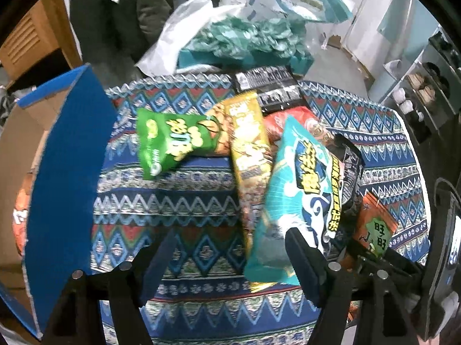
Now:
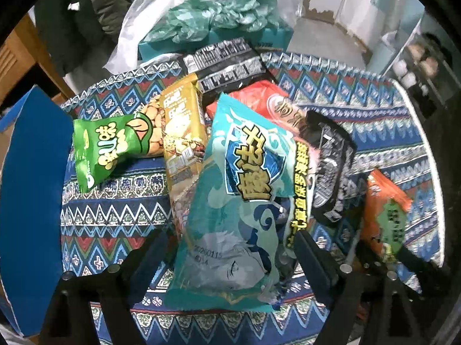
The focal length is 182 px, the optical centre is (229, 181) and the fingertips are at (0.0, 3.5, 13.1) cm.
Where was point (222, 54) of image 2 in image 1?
[270, 77]
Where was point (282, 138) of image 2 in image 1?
[324, 152]
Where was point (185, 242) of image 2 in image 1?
[262, 224]
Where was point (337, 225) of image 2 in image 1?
[351, 221]
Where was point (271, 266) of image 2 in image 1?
[318, 243]
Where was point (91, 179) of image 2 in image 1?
[159, 167]
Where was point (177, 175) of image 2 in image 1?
[248, 172]
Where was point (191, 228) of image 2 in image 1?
[270, 211]
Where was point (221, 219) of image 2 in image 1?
[292, 205]
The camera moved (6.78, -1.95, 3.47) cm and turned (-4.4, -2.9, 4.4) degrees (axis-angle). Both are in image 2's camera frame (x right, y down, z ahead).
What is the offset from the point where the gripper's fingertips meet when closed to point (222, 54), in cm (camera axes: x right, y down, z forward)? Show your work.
Match in image 1: (270, 77)
Lens distortion: too large to triangulate
Depth by eye ≈ 18.4 cm
Right of the camera ≈ -0.8 cm
Down from the camera ≈ -15.6 cm
From the fingertips = (right, down, depth) - fingertips = (-0.8, -15.6, 18.4) - (0.0, 3.5, 13.1) = (-0.8, -19.1, 5.3) cm
Between the fingers? no
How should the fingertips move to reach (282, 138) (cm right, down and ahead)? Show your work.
Match in image 1: (324, 152)
Lens distortion: too large to triangulate
Depth by eye ≈ 13.4 cm
Right of the camera ≈ 4.1 cm
Down from the camera ≈ -3.3 cm
From the fingertips = (right, down, depth) - fingertips = (4.1, -3.3, 13.4) - (0.0, 3.5, 13.1) = (4.1, -6.8, 0.3) cm
Between the fingers? no
